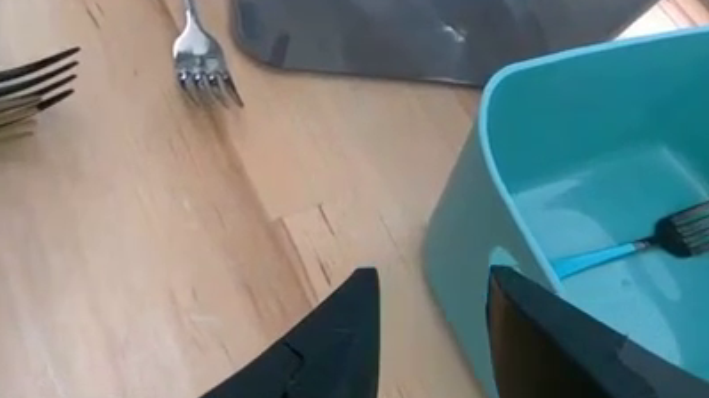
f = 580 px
**Question:** To separate the dark fork at (702, 228) from the orange-handled fork at (205, 80) by inserting the gripper between them, on which side of the dark fork at (702, 228) does it enter in the image, left or right?
(A) right (B) left
**Answer:** (B) left

**Question:** Suppose this photo were printed on window glass so it reads correctly from indoors. Seen from indoors, is the orange-handled fork at (205, 80) to the right or left of the dark fork at (702, 228)?
(A) left (B) right
**Answer:** (A) left

